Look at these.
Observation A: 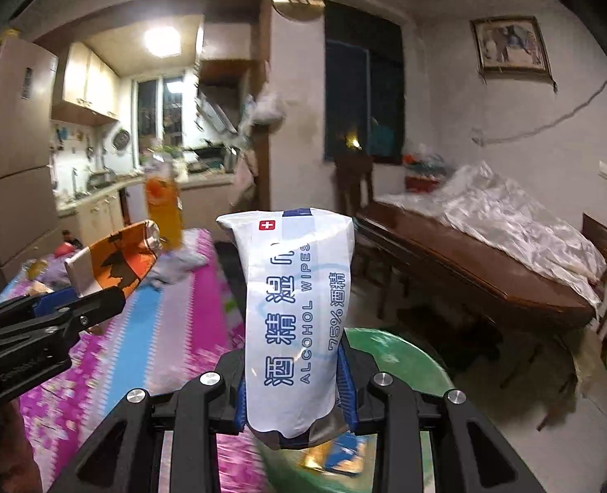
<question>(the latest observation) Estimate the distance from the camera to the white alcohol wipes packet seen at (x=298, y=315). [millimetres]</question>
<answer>90 millimeters</answer>
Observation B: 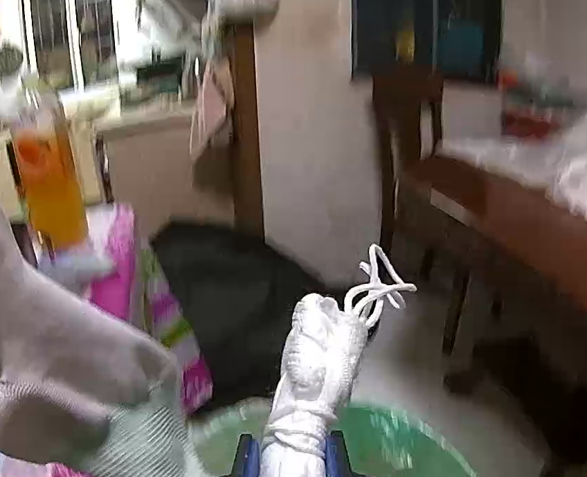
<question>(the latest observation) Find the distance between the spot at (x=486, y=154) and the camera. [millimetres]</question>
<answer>1013 millimeters</answer>
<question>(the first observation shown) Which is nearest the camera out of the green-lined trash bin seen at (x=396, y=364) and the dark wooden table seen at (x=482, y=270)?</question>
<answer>the green-lined trash bin</answer>
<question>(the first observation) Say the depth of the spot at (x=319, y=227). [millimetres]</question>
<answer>110 millimeters</answer>
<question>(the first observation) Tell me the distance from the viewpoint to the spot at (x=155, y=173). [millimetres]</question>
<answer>533 millimeters</answer>
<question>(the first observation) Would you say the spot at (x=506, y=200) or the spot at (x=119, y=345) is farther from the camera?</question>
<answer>the spot at (x=506, y=200)</answer>
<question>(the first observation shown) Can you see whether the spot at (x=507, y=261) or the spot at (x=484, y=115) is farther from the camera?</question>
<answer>the spot at (x=484, y=115)</answer>
